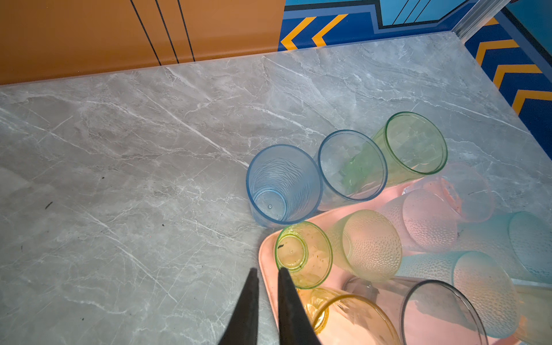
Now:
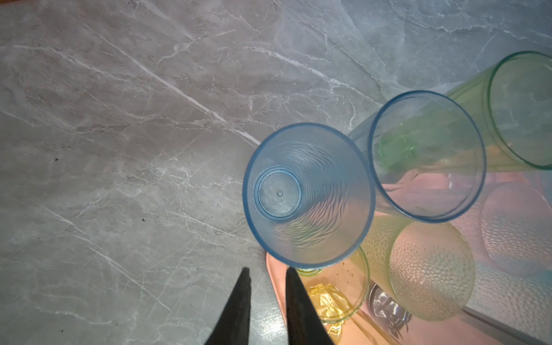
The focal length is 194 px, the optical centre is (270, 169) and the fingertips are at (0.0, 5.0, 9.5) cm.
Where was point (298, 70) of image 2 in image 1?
[283, 121]
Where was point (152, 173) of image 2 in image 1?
[173, 189]
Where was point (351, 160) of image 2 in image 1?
[310, 167]
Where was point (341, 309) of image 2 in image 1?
[315, 287]
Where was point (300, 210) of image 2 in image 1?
[286, 218]
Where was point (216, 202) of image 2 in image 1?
[221, 212]
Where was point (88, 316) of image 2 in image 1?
[107, 306]
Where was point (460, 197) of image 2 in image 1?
[376, 189]
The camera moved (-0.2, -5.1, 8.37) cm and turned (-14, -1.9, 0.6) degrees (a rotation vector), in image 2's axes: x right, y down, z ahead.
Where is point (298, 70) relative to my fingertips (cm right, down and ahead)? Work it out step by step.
Match in image 1: (283, 121)
Lens distortion: small
With the camera's turn undone = (283, 121) rotated by (14, 1.9, -0.6) degrees = (290, 66)
Parallax in x = 290 - 298 = -8 px, too small to triangulate
Depth by eye ≈ 27.7 cm
Right of the camera ≈ 4.1 cm
Down from the camera ≈ -13.3 cm
From the fingertips = (right, down, depth) - fingertips = (4.1, -13.3, 27.7) - (0.0, 5.0, 9.5) = (4.1, -18.3, 18.2) cm
Between the fingers? no
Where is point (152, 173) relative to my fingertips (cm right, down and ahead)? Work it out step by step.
Match in image 1: (173, 189)
Lens distortion: small
With the camera's turn undone = (173, 189) rotated by (14, 1.9, -0.6) degrees = (181, 142)
Parallax in y = 142 - 173 = -31 px
Pixels from centre = 142 - 169 = -27 px
Depth = (focal length * move down - pixels from centre * move ahead) / parallax = (194 * (-5.1) - (-27) * 8.37) / (-31) = (-989.4 - (-225.99)) / (-31) = -763.41 / (-31) = 24.6 cm
Right of the camera = (x - centre x) * depth / focal length = (152 - 270) * 24.6 / 194 = -15.0 cm
Down from the camera = (y - centre y) * depth / focal length = (173 - 169) * 24.6 / 194 = 0.5 cm
From the fingertips = (right, down, depth) - fingertips = (-15.0, 0.5, 24.6) - (0.0, 5.0, 9.5) = (-15.0, -4.5, 15.1) cm
Between the fingers? no
